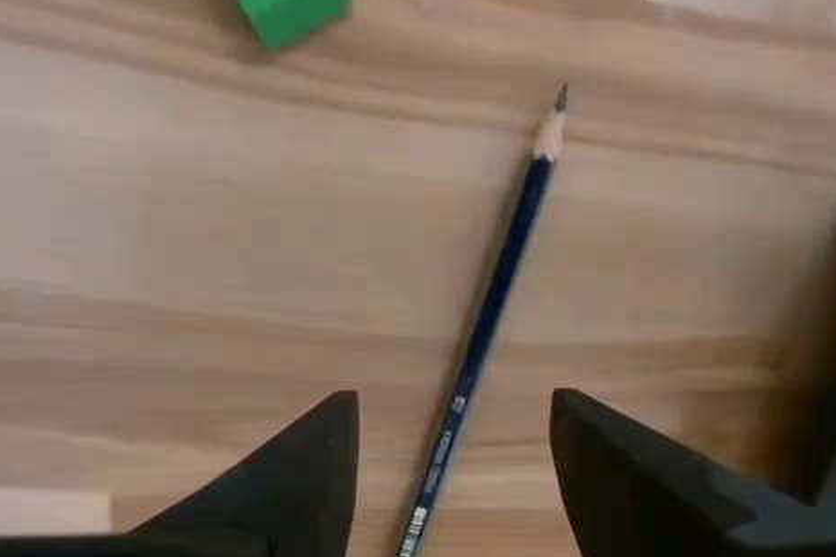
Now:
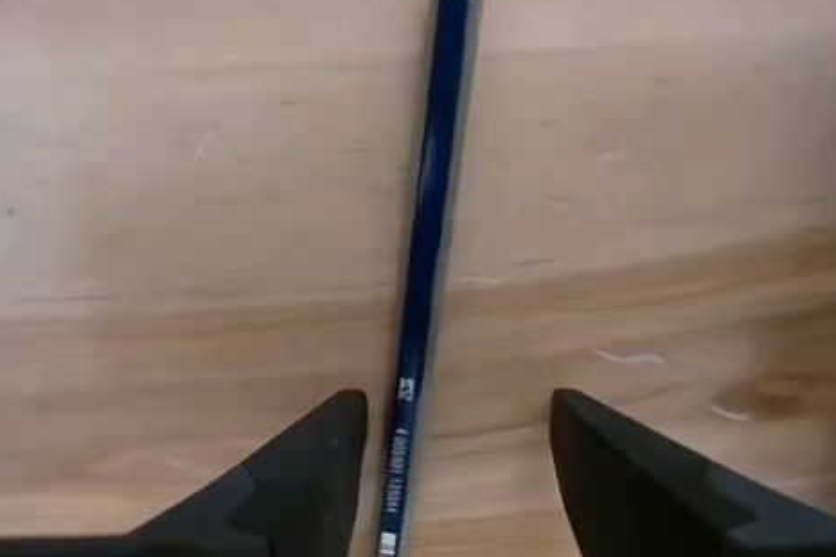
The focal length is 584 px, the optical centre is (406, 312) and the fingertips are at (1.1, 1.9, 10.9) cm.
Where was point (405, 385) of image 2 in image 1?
[458, 401]
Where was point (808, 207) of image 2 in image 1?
[725, 323]
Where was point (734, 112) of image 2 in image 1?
[689, 257]
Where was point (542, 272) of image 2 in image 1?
[553, 338]
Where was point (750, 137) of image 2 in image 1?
[696, 274]
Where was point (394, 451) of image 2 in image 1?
[439, 447]
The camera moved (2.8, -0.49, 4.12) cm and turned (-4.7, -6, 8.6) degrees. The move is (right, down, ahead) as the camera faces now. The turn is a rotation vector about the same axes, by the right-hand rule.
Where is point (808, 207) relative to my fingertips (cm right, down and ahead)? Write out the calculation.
In image 1: (725, 323)
Lens distortion: small
Corrected for the turn = (725, 323) rotated by (4.7, 6, -8.6) degrees = (806, 218)
Shift in y = 218 - 207 = 11 px
Pixels from centre = 218 - 312 = -94 px
Depth = (focal length * move down - pixels from centre * move ahead) / shift = (584 * (-0.49) - (-94) * 4.12) / 11 = (-286.16 - (-387.28)) / 11 = 101.12 / 11 = 9.2 cm
Right of the camera = (x - centre x) * depth / focal length = (808 - 406) * 9.2 / 584 = 6.3 cm
Down from the camera = (y - centre y) * depth / focal length = (207 - 312) * 9.2 / 584 = -1.7 cm
Offset = (right, down, depth) - fingertips = (6.3, -1.7, 9.2) - (1.1, 1.9, 10.9) = (5.2, -3.6, -1.7) cm
Between the fingers? no
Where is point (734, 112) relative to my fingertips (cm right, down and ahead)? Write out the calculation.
In image 1: (689, 257)
Lens distortion: small
Corrected for the turn = (689, 257) rotated by (4.7, 6, -8.6) degrees = (757, 154)
Shift in y = 154 - 112 = 42 px
Pixels from centre = 154 - 312 = -158 px
Depth = (focal length * move down - pixels from centre * move ahead) / shift = (584 * (-0.49) - (-158) * 4.12) / 42 = (-286.16 - (-650.96)) / 42 = 364.8 / 42 = 8.7 cm
Right of the camera = (x - centre x) * depth / focal length = (734 - 406) * 8.7 / 584 = 4.9 cm
Down from the camera = (y - centre y) * depth / focal length = (112 - 312) * 8.7 / 584 = -3.0 cm
Offset = (right, down, depth) - fingertips = (4.9, -3.0, 8.7) - (1.1, 1.9, 10.9) = (3.8, -4.9, -2.2) cm
Between the fingers? no
